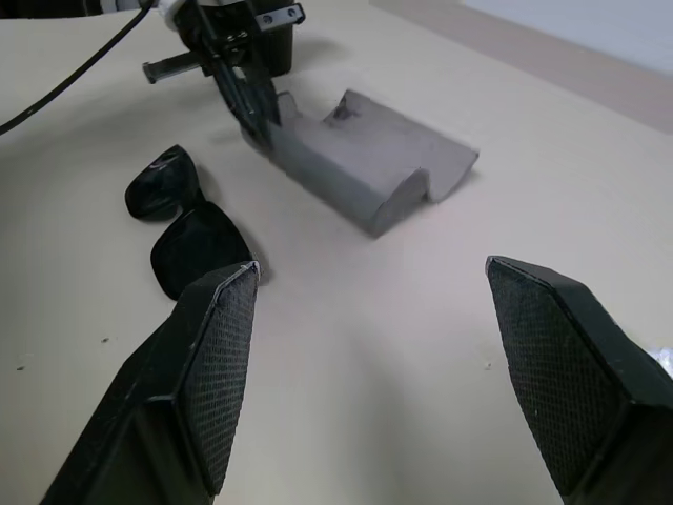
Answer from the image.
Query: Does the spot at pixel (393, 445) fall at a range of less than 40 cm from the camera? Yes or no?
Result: Yes
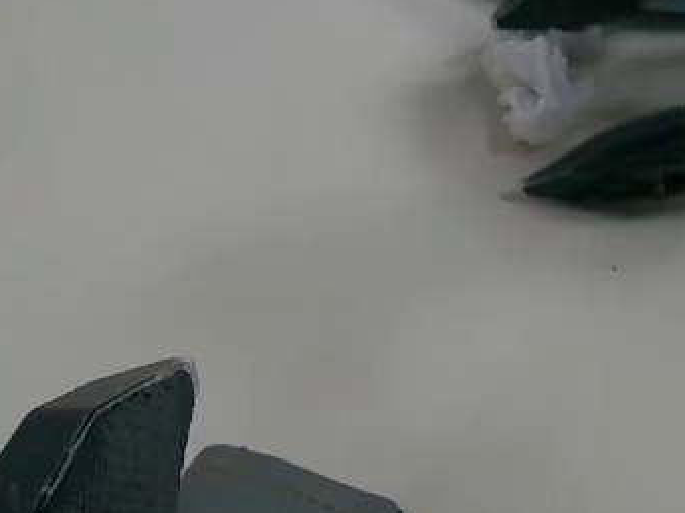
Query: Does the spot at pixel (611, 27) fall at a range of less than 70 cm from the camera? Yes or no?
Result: Yes
